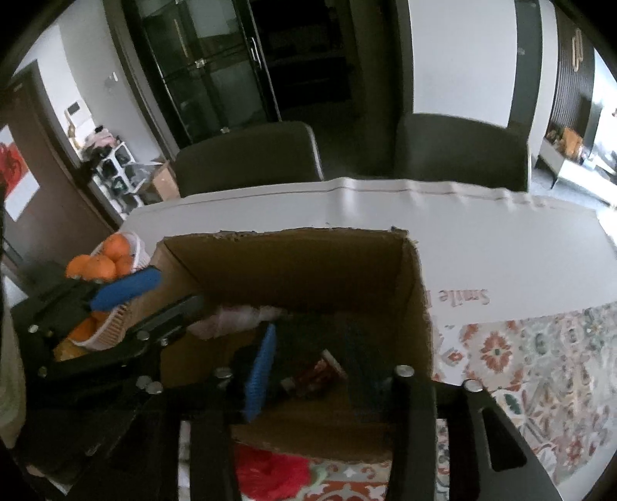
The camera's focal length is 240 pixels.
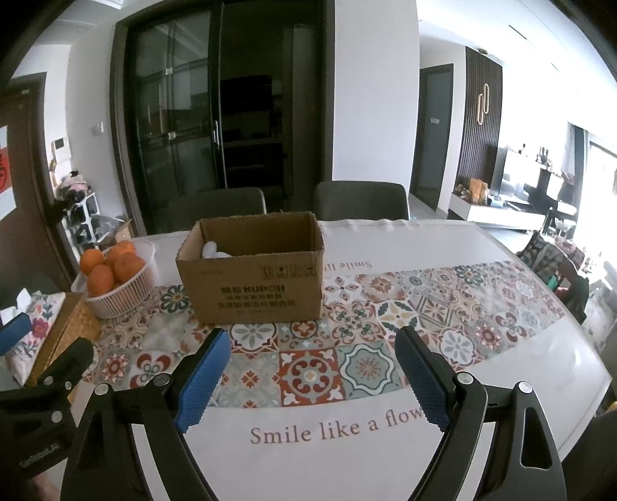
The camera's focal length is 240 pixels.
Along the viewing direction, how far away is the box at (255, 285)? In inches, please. I'd say 14.3 inches.
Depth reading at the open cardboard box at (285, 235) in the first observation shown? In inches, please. 7.0 inches or so.
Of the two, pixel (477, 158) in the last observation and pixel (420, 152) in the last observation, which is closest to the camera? Pixel (477, 158) in the last observation is the nearer one.
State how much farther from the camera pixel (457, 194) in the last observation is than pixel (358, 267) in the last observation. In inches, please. My estimate is 70.3 inches.
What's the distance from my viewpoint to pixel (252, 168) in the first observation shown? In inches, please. Maybe 18.8 inches.
